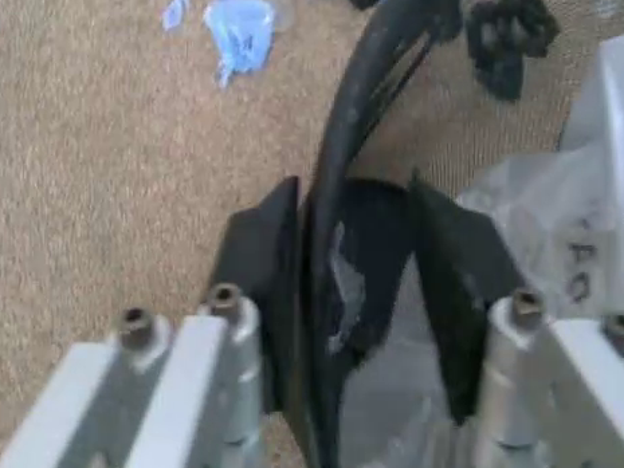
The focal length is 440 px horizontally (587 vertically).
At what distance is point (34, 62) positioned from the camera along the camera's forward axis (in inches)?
13.77

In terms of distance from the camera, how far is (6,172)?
0.338 metres

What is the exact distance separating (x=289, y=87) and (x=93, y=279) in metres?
0.205

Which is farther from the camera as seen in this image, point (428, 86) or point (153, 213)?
point (428, 86)

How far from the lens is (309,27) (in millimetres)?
409

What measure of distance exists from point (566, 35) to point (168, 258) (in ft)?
1.518

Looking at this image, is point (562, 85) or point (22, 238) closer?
point (22, 238)

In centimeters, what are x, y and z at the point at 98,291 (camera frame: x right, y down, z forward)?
(-16.8, 3.4, 34.6)

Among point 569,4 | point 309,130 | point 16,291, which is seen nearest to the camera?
point 16,291

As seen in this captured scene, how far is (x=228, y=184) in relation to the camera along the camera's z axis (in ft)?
1.241

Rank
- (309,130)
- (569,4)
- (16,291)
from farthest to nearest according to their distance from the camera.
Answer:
(569,4) > (309,130) > (16,291)

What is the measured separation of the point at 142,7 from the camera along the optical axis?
14.75 inches

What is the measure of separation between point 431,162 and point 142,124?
0.267m

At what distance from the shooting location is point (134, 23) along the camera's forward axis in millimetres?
372

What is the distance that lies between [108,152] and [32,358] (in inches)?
5.12

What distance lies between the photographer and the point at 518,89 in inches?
18.07

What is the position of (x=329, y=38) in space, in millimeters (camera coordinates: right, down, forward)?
(17, -141, 413)

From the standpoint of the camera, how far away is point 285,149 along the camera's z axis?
1.290 feet

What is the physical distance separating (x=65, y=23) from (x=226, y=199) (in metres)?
0.171

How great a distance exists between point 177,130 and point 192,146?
0.63 inches

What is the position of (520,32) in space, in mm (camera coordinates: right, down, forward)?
(226, -164, 462)

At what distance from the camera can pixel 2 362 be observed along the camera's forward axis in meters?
0.327
